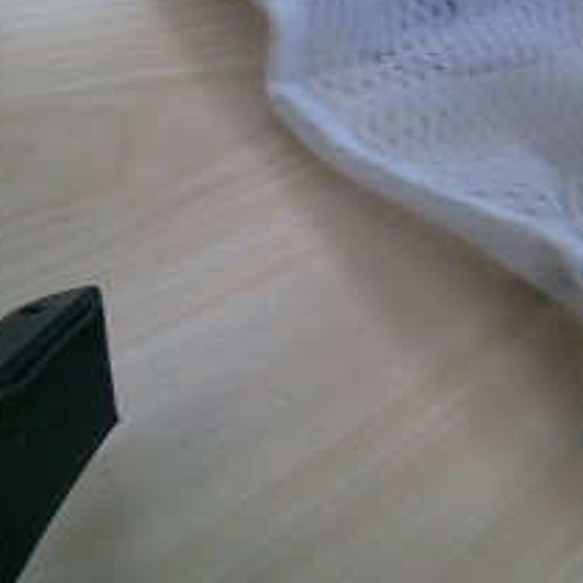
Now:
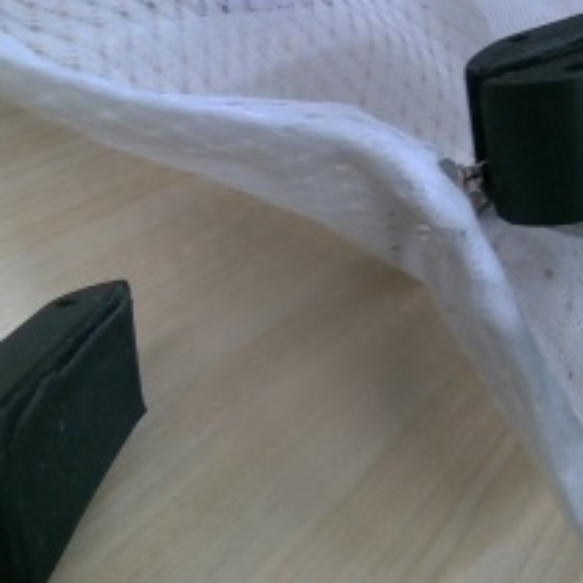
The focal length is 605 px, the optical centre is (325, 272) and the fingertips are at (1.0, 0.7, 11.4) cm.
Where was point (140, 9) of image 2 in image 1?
[415, 79]
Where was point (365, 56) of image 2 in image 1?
[576, 100]
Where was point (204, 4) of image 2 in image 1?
[458, 70]
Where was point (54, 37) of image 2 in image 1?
[360, 104]
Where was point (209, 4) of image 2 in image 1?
[462, 70]
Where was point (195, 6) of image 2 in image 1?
[452, 73]
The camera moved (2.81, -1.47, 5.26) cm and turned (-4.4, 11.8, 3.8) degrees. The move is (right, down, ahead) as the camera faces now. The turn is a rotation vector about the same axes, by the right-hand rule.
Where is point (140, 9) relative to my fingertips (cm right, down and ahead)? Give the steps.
In image 1: (415, 79)
Lens distortion: small
With the camera's turn undone = (415, 79) rotated by (4.4, -11.8, -3.8) degrees = (276, 26)
Disparity in x = 276 − 140 = 136 px
Pixels from centre = 276 − 325 = -49 px
Depth = (focal length × move right − pixels from centre × move ahead) ÷ disparity = (605 × 2.81 − (-49) × 5.26) ÷ 136 = (1700.05 − (-257.74)) ÷ 136 = 1957.79 ÷ 136 = 14.4 cm
Right of the camera = (x − centre x) × depth ÷ focal length = (140 − 325) × 14.4 ÷ 605 = -4.4 cm
Down from the camera = (y − centre y) × depth ÷ focal length = (9 − 272) × 14.4 ÷ 605 = -6.3 cm
Offset = (right, down, depth) − fingertips = (-4.4, -6.3, 14.4) − (1.0, 0.7, 11.4) = (-5.4, -7.0, 3.0) cm
Would closing now pinch that exact spot? no
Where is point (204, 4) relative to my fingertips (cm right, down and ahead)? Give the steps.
In image 1: (458, 70)
Lens distortion: small
With the camera's turn undone = (458, 70) rotated by (4.4, -11.8, -3.8) degrees = (318, 17)
Disparity in x = 318 − 204 = 114 px
Pixels from centre = 318 − 325 = -7 px
Depth = (focal length × move right − pixels from centre × move ahead) ÷ disparity = (605 × 2.81 − (-7) × 5.26) ÷ 114 = (1700.05 − (-36.82)) ÷ 114 = 1736.87 ÷ 114 = 15.2 cm
Right of the camera = (x − centre x) × depth ÷ focal length = (204 − 325) × 15.2 ÷ 605 = -3.0 cm
Down from the camera = (y − centre y) × depth ÷ focal length = (4 − 272) × 15.2 ÷ 605 = -6.7 cm
Offset = (right, down, depth) − fingertips = (-3.0, -6.7, 15.2) − (1.0, 0.7, 11.4) = (-4.0, -7.4, 3.8) cm
Would closing now pinch that exact spot? no
